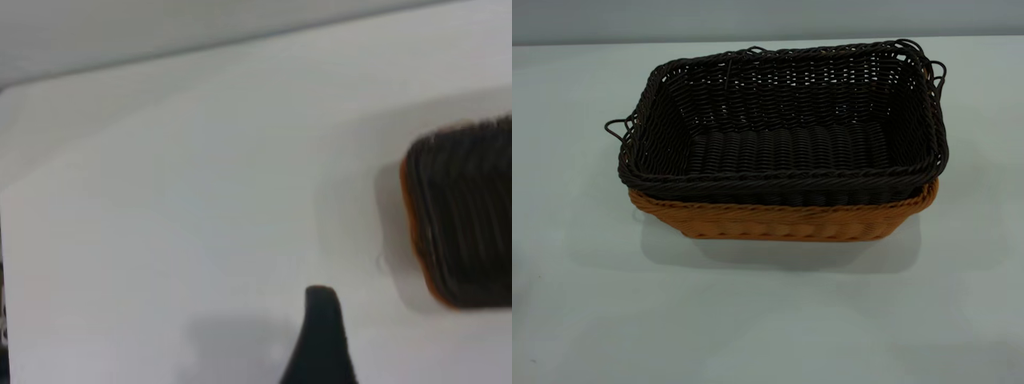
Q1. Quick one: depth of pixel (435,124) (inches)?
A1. 26.3 in

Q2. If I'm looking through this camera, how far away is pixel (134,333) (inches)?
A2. 24.0 in

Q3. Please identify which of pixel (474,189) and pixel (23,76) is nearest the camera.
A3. pixel (474,189)

